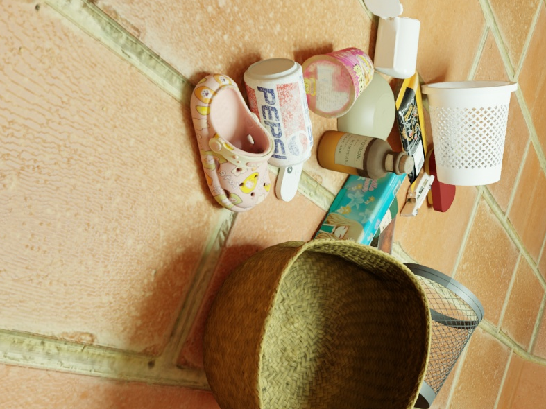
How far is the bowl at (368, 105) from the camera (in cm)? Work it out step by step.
Edges: (373, 71), (373, 137)
Actual size ≈ 11.8 cm
Size in the image = 137 − 71 = 66 px
Focal length ≈ 640 px
Distance = focal length × actual size ÷ size in the image = 640 × 11.8 ÷ 66 = 114.4 cm
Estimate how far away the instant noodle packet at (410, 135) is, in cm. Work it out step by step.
Edges: (404, 79), (414, 181)
Actual size ≈ 20.7 cm
Size in the image = √((414 − 404)² + (181 − 79)²) = 102 px
Distance = focal length × actual size ÷ size in the image = 640 × 20.7 ÷ 102 = 129.9 cm
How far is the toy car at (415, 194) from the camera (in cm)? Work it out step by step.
Edges: (427, 172), (406, 216)
Actual size ≈ 10.8 cm
Size in the image = √((427 − 406)² + (216 − 172)²) = 49 px
Distance = focal length × actual size ÷ size in the image = 640 × 10.8 ÷ 49 = 141.1 cm
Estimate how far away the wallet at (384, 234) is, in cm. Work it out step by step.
Edges: (394, 217), (388, 253)
Actual size ≈ 7.6 cm
Size in the image = √((394 − 388)² + (253 − 217)²) = 36 px
Distance = focal length × actual size ÷ size in the image = 640 × 7.6 ÷ 36 = 135.1 cm
